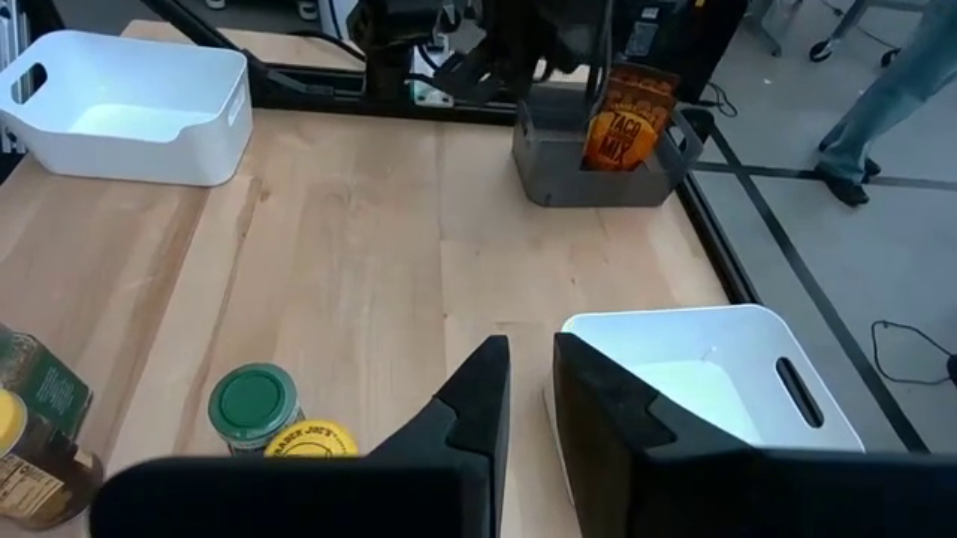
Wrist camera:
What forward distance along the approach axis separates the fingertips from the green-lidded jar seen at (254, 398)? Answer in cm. 12.6 cm
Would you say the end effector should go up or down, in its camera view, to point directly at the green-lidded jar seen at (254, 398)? down
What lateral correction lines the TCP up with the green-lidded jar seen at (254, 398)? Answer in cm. left: 13.4 cm
